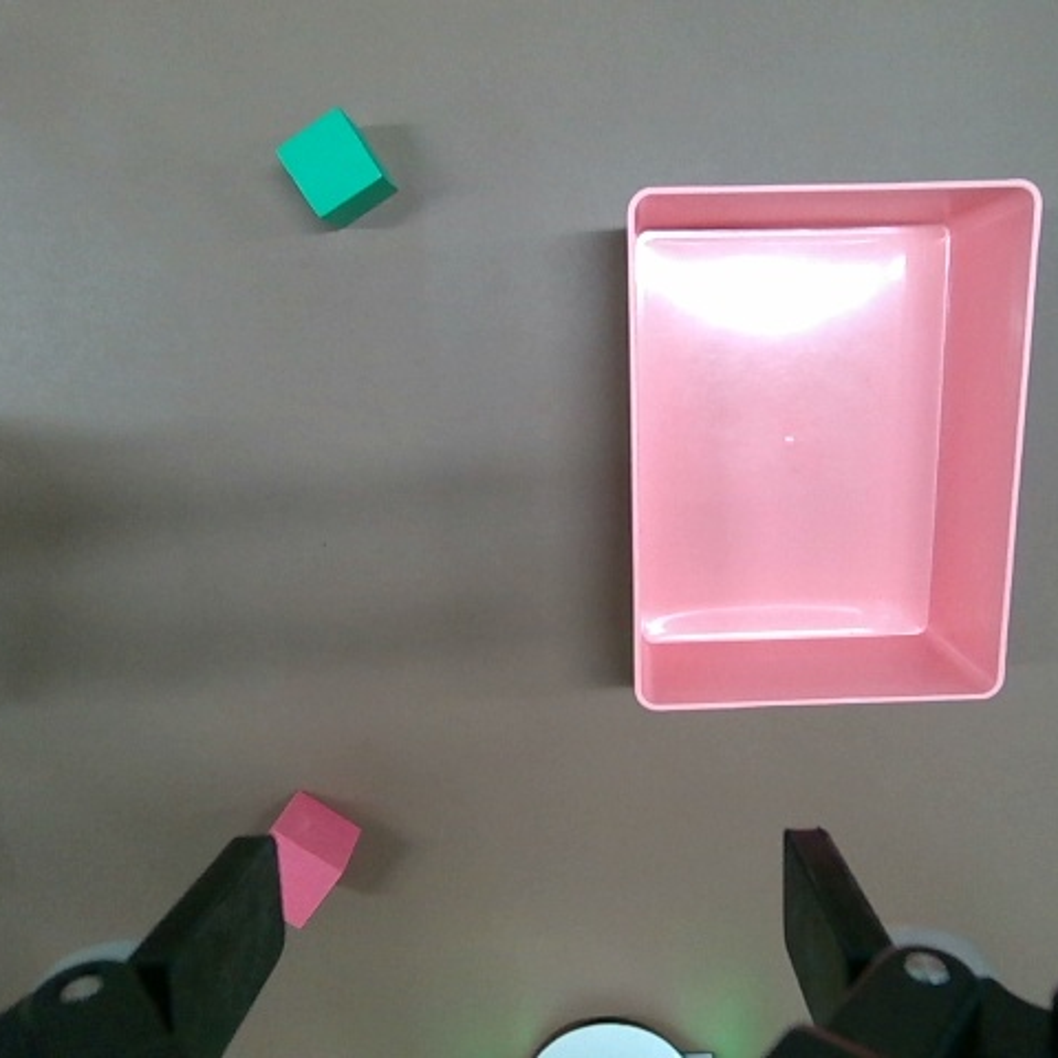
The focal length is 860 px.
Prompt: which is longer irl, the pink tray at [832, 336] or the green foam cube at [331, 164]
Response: the pink tray

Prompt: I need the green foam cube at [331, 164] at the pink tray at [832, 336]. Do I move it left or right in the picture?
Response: right

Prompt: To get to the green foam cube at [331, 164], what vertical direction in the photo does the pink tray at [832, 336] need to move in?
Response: up

